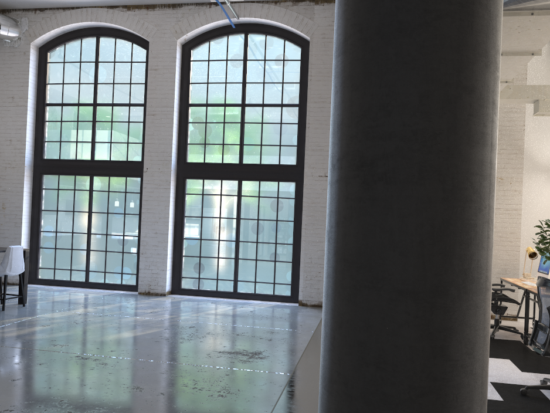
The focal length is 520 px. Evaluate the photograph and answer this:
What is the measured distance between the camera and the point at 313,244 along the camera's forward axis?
9.11 meters

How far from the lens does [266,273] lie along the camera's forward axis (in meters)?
9.58

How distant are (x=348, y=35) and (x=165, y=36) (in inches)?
349

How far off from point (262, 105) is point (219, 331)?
4551 mm

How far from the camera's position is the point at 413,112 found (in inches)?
57.2

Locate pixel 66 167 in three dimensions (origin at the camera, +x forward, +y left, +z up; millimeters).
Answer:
(10322, 4120, 769)

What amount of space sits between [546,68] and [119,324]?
7712 mm

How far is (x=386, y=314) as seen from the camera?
1456 millimetres

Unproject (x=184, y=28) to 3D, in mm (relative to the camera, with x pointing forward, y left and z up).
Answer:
(9675, 1662, 3285)

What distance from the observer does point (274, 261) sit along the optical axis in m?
9.55

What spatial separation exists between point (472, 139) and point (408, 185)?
0.76 feet

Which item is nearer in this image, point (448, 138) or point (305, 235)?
point (448, 138)

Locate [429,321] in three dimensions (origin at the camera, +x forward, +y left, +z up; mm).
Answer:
(1432, -428, -319)

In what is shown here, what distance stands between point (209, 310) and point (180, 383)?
3.71 m

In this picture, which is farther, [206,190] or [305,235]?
[206,190]

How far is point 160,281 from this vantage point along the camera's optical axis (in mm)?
9611

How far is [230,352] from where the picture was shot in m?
5.77

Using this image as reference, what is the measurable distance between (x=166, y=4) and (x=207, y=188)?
3.49m

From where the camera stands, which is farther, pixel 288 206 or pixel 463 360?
pixel 288 206

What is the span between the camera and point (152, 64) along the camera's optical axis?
9.78 meters

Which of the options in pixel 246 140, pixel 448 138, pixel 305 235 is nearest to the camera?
pixel 448 138

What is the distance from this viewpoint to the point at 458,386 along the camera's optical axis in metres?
1.45

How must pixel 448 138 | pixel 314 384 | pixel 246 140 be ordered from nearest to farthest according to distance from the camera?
pixel 448 138, pixel 314 384, pixel 246 140
